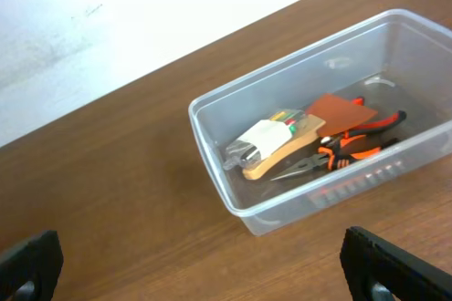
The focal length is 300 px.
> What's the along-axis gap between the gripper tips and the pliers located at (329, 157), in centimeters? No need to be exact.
Estimated 27 centimeters.
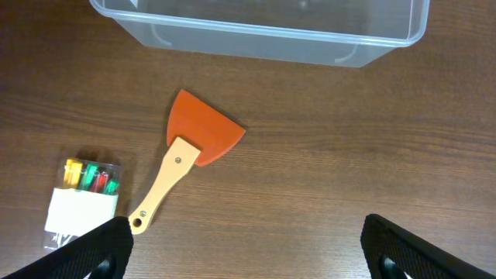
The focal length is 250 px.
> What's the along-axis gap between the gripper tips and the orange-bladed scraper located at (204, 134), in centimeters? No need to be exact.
Estimated 21 centimeters.
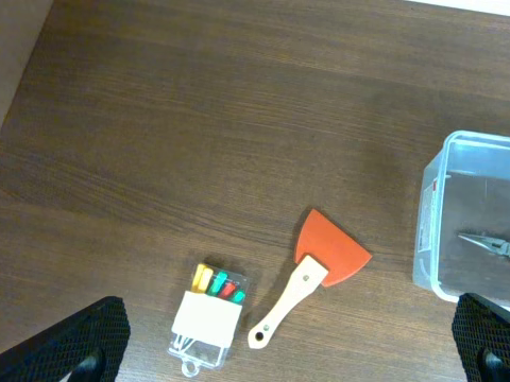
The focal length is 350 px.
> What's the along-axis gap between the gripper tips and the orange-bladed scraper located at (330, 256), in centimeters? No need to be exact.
Estimated 29 centimeters.
